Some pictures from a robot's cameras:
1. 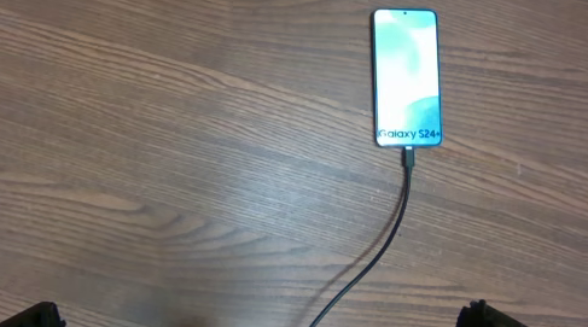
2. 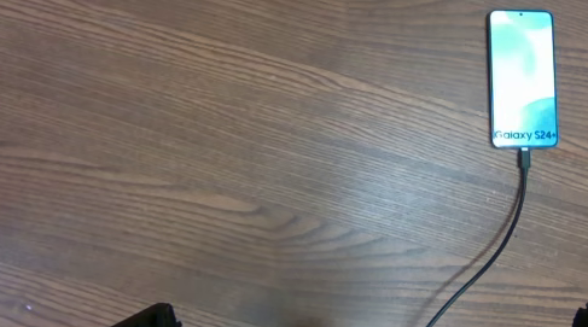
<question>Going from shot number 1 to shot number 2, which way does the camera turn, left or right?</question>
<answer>left</answer>
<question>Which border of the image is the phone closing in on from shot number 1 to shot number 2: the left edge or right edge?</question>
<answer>right edge</answer>
